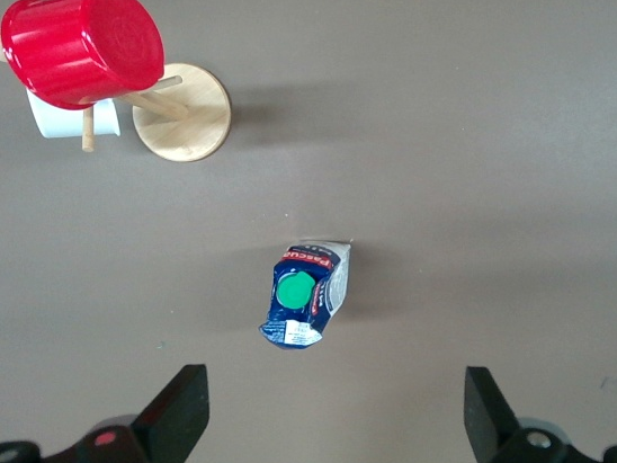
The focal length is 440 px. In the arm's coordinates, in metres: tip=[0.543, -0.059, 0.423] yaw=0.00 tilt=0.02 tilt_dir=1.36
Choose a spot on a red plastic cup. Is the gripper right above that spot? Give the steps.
Red plastic cup: pixel (86, 47)
Spot straight below the gripper: (355, 252)
Offset right in the image ≈ -0.160 m
Offset up in the image ≈ 0.171 m
Image right, in the arm's axes = (cos(yaw), sin(yaw)) = (cos(0.00), sin(0.00)) = (1.000, 0.000)
Image up, in the arm's axes = (-sin(yaw), cos(yaw)) = (0.000, 1.000)
Move = offset right × image right + offset up × image up = -0.160 × (1.000, 0.000) + 0.171 × (0.000, 1.000) = (-0.160, 0.171) m
Target = tip + move = (0.543, -0.059) + (-0.160, 0.171) = (0.383, 0.112) m
Distance to move = √((-0.160)² + 0.171²) = 0.234 m
Lined up (within 0.02 m)? 0.234 ≥ 0.02, so no
